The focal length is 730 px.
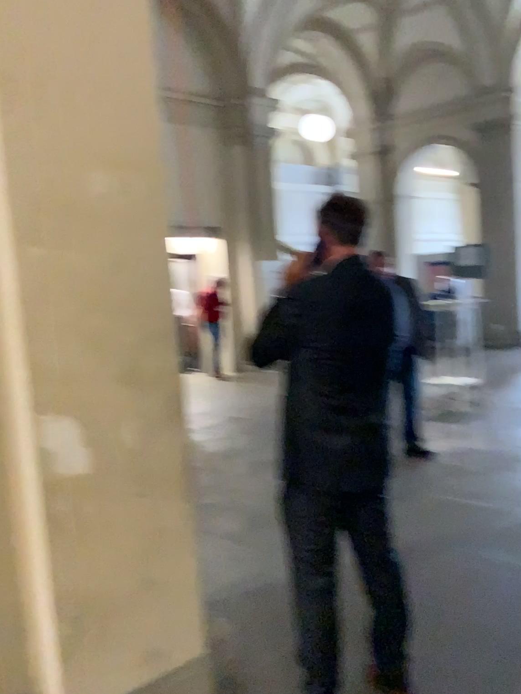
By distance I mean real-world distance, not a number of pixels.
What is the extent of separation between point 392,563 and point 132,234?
1.43 meters

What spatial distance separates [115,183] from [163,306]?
0.42 metres

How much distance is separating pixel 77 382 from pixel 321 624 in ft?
3.58

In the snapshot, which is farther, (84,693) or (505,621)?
(505,621)

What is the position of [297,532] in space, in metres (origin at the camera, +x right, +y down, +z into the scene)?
(0.12, 0.59, 2.32)

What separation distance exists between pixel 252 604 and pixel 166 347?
1.57 m

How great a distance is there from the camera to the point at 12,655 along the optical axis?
226 centimetres

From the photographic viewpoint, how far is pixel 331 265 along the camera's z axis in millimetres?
2298

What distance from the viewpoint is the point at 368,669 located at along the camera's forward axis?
2.73 metres

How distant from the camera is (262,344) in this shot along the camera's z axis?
7.61ft

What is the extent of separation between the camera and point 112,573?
2.32m

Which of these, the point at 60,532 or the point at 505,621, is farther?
the point at 505,621

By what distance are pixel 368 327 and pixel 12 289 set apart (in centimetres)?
108

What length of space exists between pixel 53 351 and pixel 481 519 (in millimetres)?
3098

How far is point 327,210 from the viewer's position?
232 cm

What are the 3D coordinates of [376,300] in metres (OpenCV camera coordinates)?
(0.37, -0.15, 2.33)

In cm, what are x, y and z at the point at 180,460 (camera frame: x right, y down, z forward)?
(-28, 40, 253)

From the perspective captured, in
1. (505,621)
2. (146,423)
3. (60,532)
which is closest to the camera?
(60,532)

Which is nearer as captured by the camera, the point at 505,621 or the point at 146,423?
the point at 146,423

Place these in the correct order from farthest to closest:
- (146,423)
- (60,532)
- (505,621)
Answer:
(505,621) > (146,423) > (60,532)

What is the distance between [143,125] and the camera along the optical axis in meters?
2.38

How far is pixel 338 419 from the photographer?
7.54ft

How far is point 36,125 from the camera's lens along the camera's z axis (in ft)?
7.01
